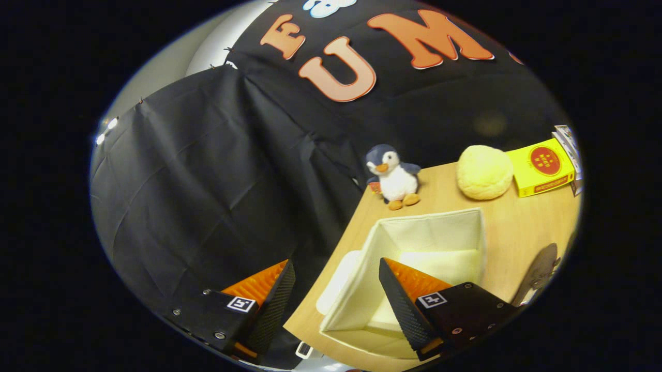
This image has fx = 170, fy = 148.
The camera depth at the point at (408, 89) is 47 cm.
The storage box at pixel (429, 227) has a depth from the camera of 27 cm.
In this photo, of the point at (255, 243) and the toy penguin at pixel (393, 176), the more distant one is the point at (255, 243).
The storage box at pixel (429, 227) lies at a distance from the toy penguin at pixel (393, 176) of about 26 cm.
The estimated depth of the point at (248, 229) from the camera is 66 cm.
